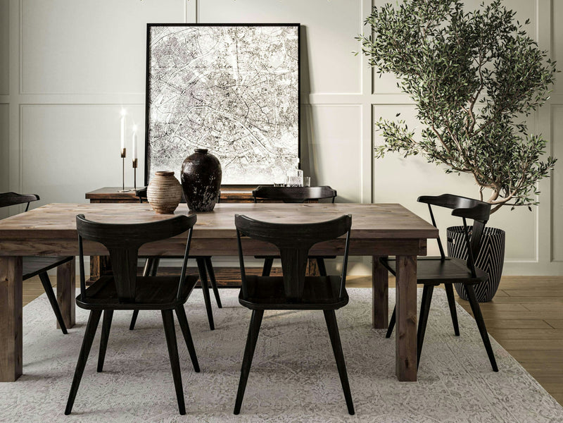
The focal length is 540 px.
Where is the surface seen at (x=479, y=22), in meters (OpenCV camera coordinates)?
(1.44, -1.37, 3.95)

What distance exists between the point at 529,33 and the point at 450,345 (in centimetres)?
295

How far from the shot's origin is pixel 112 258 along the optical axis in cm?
217

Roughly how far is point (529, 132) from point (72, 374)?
3.94 metres

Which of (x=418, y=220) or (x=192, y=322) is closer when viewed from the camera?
(x=418, y=220)

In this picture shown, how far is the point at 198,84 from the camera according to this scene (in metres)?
4.53

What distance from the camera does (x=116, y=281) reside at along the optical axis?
2.19 meters

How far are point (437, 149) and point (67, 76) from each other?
3186 millimetres

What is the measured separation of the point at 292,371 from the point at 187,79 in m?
2.81

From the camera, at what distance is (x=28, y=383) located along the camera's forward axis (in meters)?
2.48

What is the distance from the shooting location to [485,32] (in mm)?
3969

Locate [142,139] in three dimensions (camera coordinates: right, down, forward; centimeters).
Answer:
(-118, -61, 461)

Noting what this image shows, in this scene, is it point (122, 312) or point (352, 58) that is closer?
point (122, 312)

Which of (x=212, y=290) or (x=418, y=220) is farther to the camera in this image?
(x=212, y=290)

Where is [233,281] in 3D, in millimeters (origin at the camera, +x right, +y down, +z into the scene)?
(-379, 550, 4266)

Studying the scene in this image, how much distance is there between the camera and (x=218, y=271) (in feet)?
14.5

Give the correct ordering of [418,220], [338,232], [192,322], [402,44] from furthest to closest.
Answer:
[402,44] → [192,322] → [418,220] → [338,232]

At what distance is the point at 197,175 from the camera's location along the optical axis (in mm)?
2836

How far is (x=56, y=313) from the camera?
3.05 m

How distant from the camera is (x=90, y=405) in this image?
2262mm

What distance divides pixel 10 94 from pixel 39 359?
275 cm

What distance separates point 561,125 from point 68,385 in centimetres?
421

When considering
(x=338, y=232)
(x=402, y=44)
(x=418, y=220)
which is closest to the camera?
(x=338, y=232)
